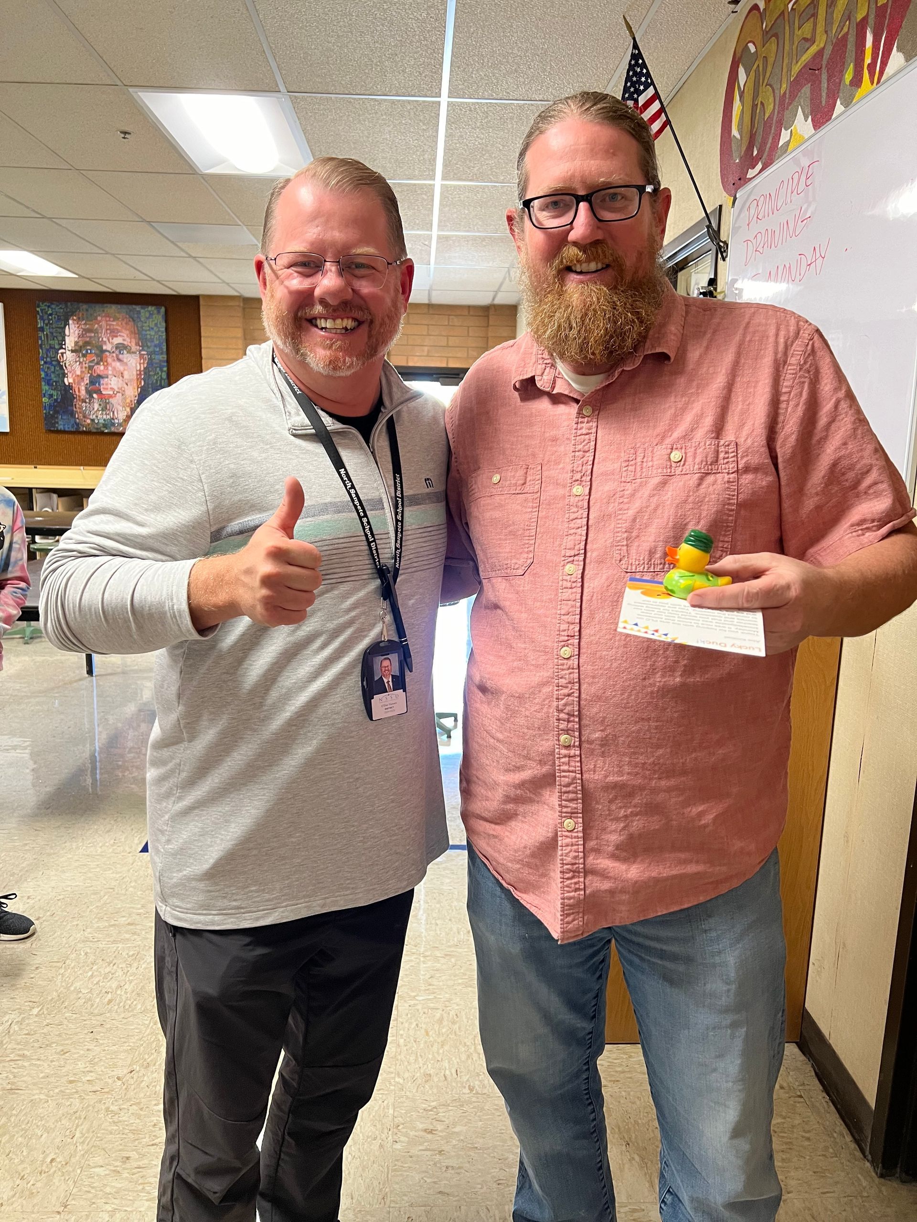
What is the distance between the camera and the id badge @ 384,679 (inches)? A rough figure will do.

Around 44 in.

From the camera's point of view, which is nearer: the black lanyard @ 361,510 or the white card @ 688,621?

The white card is closest.

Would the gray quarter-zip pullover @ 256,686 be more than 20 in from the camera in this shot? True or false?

True

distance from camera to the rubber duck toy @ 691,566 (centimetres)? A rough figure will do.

About 91 cm.

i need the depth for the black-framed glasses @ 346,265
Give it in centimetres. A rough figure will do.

About 113 cm.

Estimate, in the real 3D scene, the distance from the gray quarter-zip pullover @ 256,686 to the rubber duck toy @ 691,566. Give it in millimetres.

Straight line: 461 mm.

